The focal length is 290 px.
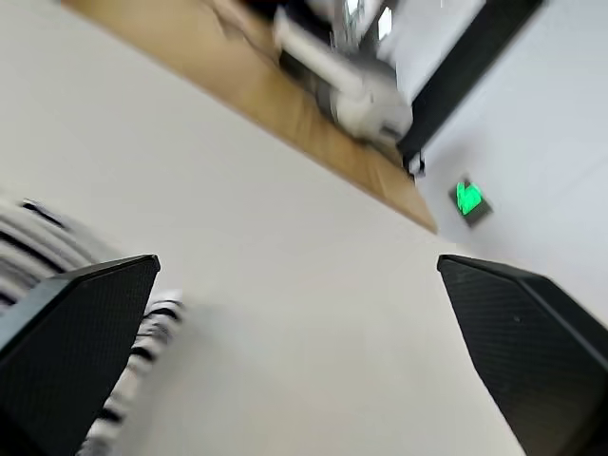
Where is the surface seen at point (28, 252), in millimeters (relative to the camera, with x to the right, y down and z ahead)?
(-112, 3, 117)

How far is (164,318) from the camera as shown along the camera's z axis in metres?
0.131

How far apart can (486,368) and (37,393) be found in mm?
98

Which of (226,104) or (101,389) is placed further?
(226,104)

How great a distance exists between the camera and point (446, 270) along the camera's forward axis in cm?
9.4

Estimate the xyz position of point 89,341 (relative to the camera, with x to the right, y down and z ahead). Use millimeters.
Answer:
(-48, 22, 66)

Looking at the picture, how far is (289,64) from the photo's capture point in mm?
540

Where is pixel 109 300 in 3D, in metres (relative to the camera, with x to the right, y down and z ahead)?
(-0.049, 0.014, 0.074)

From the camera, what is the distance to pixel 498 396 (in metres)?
0.069

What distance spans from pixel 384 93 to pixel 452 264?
0.413m

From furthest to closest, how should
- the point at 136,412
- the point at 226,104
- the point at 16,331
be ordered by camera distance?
the point at 226,104
the point at 136,412
the point at 16,331

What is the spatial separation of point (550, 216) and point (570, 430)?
1.228m

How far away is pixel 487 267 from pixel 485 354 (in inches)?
0.88

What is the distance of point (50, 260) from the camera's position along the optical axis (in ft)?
0.396

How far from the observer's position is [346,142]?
450 millimetres

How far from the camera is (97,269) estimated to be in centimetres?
7.3

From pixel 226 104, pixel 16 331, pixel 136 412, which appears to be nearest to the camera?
pixel 16 331

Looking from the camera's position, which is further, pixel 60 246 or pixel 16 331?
pixel 60 246

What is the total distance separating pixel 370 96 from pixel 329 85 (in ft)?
0.232

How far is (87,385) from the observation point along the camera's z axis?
65 millimetres

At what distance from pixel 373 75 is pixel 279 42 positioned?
0.591ft

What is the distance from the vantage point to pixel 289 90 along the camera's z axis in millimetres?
484

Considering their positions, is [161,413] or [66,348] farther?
[161,413]
